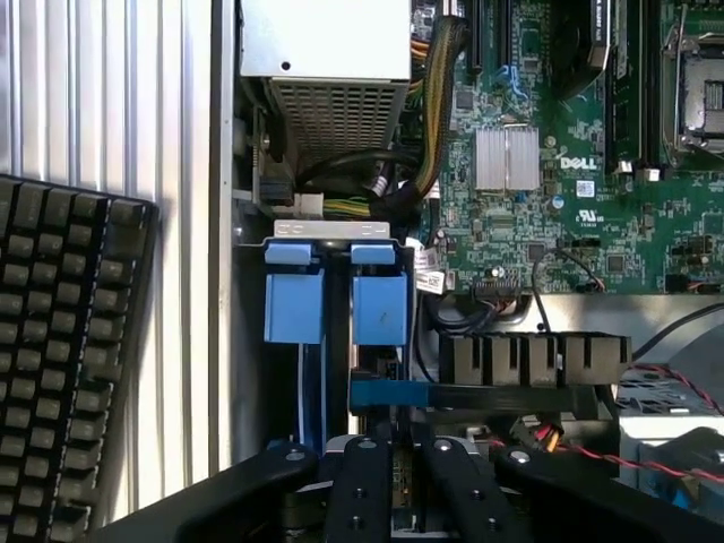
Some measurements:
[request] Which lies at a shorter distance from the camera: the spot at (332, 321) or the black keyboard at (55, 352)?
[reply] the spot at (332, 321)
[request] What is the depth value of the spot at (325, 109)? A rough figure will do. Say it as you would aloud.
[reply] seven inches
[request] Which is nearer to the camera, would you say: the spot at (247, 23) or the spot at (535, 376)?
[reply] the spot at (247, 23)
[request] Does the spot at (325, 164) appear closer to the camera than the spot at (166, 174) in this picture? Reply YES or NO.
[reply] YES
[request] distance from camera to the spot at (556, 422)? A rough figure will do. Say it as you would aloud.
[reply] nine inches
[request] How much is the distance from the black keyboard at (55, 352) to the spot at (247, 23)? A rough figure will do. Say it as you would aloud.
[reply] ten inches
[request] Find the distance between the spot at (535, 376) and the spot at (556, 422). A rough figure will do. Say it as you would aloud.
[reply] one inch
